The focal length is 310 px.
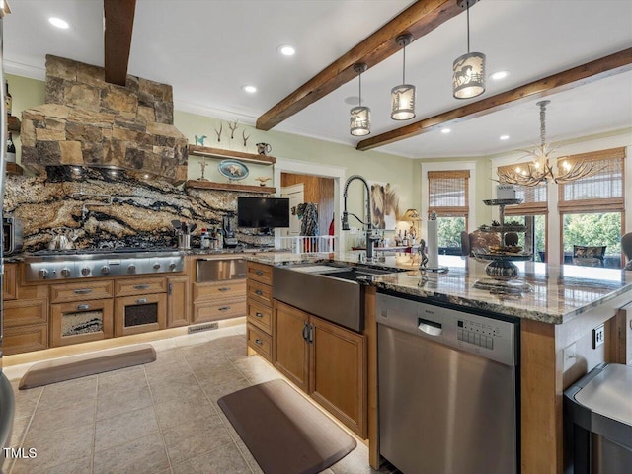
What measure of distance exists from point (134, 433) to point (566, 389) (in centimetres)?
221

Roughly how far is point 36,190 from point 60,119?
86cm

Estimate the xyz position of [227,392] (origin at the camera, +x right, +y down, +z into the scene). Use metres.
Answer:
(-0.66, 1.17, 2.35)

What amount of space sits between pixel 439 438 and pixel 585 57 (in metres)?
3.98

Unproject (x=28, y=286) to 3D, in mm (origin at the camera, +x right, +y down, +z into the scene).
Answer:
(-2595, 450, 2824)

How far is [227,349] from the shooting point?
10.5 ft

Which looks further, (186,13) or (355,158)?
(355,158)

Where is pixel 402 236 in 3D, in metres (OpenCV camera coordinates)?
(1.87, -0.01, 6.76)

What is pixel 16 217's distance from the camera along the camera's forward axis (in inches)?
124

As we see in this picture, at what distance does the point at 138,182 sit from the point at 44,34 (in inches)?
62.2

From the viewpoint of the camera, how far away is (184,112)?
425 centimetres

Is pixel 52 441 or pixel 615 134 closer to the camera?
pixel 52 441

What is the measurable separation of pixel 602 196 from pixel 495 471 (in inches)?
243

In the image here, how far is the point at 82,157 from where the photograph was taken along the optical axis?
10.3 feet

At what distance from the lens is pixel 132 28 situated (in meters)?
2.55

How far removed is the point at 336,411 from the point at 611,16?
3.72 meters

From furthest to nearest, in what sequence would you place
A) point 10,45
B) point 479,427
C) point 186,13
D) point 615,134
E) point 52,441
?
1. point 615,134
2. point 10,45
3. point 186,13
4. point 52,441
5. point 479,427

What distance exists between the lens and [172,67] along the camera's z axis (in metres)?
3.39

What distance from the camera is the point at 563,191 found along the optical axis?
5.77 metres

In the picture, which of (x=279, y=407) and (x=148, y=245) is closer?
(x=279, y=407)

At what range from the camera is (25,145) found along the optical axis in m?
2.88

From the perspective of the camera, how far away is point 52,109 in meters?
3.04

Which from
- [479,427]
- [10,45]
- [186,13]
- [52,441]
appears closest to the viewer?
[479,427]
